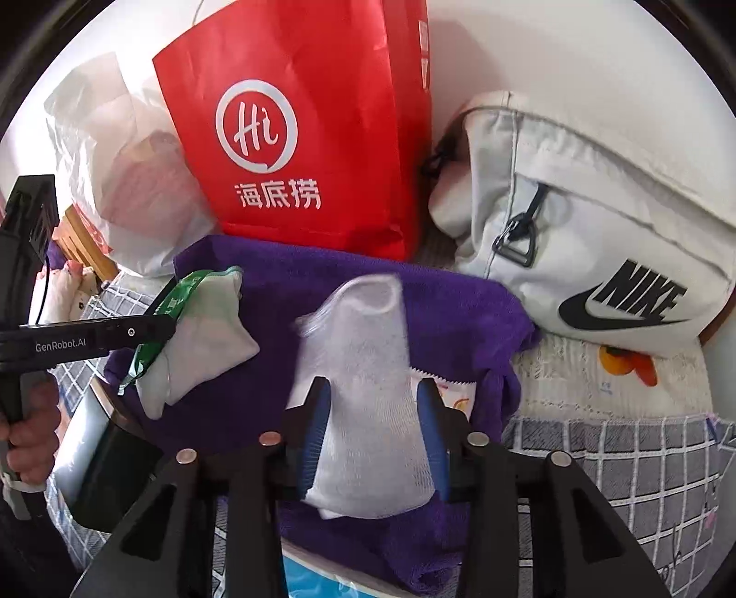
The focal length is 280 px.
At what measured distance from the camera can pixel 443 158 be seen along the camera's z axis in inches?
8.93

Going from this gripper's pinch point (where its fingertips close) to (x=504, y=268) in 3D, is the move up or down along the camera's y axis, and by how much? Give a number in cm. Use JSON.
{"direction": "up", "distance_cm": 7.0}

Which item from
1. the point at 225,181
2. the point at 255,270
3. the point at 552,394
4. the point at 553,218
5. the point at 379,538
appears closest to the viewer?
the point at 379,538

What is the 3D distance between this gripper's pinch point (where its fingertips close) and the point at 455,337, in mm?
102

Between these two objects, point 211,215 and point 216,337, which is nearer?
point 216,337

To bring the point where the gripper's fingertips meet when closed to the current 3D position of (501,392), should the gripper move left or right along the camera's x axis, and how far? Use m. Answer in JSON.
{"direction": "right", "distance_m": 0.077}

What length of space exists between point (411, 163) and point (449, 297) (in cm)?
11.0

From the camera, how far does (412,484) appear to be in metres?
0.114

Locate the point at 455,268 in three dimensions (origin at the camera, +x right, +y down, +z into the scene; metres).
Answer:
(0.070, -0.038, 0.234)

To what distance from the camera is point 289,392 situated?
19.9 centimetres

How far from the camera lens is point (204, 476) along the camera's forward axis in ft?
0.201

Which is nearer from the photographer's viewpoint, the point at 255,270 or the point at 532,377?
the point at 532,377

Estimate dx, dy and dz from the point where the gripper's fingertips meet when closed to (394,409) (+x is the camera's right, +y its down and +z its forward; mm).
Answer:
(9, 11, 6)

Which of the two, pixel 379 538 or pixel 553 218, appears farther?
pixel 553 218

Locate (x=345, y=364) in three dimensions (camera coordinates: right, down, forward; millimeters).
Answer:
(-15, 27, 146)

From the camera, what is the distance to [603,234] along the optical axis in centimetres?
13.8

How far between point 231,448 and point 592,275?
289 millimetres

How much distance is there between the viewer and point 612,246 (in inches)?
5.43

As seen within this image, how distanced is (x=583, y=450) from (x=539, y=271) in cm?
13.8

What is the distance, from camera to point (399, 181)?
189mm

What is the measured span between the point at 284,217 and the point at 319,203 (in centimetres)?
4.4

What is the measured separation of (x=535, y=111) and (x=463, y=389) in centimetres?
19.4

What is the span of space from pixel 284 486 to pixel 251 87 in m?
0.235

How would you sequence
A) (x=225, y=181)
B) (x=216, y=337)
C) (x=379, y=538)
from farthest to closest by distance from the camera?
(x=225, y=181) → (x=216, y=337) → (x=379, y=538)

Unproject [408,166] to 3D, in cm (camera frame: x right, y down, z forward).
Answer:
(2.6, -11.0, 19.2)

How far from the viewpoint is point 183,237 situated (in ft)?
0.923

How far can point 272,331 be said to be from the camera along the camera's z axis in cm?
23.6
